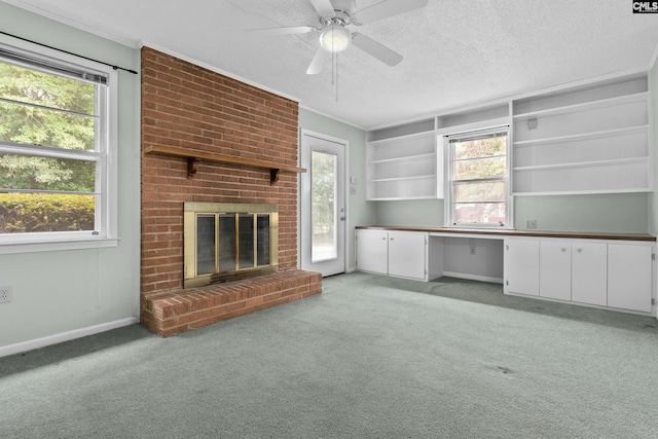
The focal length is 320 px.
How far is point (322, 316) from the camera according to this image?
318 cm

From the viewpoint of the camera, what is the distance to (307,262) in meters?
4.75

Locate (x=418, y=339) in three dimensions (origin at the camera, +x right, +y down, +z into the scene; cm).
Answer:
(72, 97, 260)

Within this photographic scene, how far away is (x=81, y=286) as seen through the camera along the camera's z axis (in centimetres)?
267

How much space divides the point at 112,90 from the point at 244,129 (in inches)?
52.7

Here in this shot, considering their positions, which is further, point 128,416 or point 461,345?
point 461,345

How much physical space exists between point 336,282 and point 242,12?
3441 millimetres

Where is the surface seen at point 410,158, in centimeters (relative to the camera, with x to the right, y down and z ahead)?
(136, -101, 538)

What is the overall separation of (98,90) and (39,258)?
1.46 m

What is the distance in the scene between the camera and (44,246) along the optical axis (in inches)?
97.2

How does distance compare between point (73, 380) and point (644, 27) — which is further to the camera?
point (644, 27)

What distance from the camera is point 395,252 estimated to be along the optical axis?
5.09 metres

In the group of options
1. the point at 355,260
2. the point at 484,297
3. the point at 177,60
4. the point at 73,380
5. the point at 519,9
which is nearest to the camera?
the point at 73,380

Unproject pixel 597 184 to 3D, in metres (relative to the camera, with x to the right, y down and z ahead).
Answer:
(3.19, -0.42, 3.84)

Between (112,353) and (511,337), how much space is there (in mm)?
3090

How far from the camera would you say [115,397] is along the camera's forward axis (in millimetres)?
1786

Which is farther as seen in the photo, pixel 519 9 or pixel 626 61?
pixel 626 61

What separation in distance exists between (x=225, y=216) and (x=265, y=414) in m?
2.32

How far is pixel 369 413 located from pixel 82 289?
2498mm

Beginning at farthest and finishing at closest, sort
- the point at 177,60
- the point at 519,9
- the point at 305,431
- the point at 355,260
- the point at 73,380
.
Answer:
the point at 355,260, the point at 177,60, the point at 519,9, the point at 73,380, the point at 305,431

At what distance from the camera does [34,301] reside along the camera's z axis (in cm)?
244

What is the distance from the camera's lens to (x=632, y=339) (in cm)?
262

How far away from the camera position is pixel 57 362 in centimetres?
221
